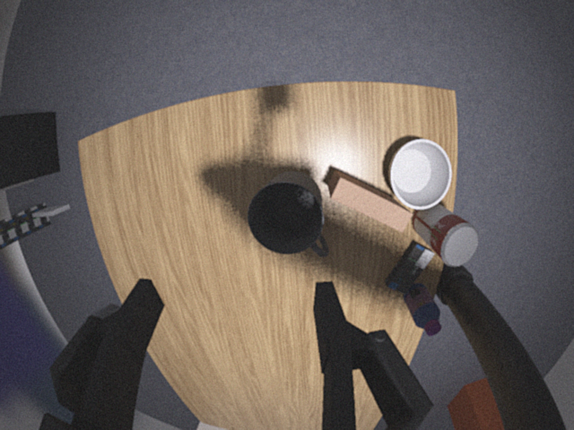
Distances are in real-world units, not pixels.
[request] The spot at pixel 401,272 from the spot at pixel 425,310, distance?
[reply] Around 0.085 m
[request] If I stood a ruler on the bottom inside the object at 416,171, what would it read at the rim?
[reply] Around 0.043 m
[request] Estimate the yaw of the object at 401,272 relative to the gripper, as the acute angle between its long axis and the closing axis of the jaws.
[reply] Around 65 degrees
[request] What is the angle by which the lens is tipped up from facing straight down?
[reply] Around 19 degrees
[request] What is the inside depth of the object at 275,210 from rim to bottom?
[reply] Around 0.101 m
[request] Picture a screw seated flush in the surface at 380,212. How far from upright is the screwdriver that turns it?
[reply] Around 0 degrees
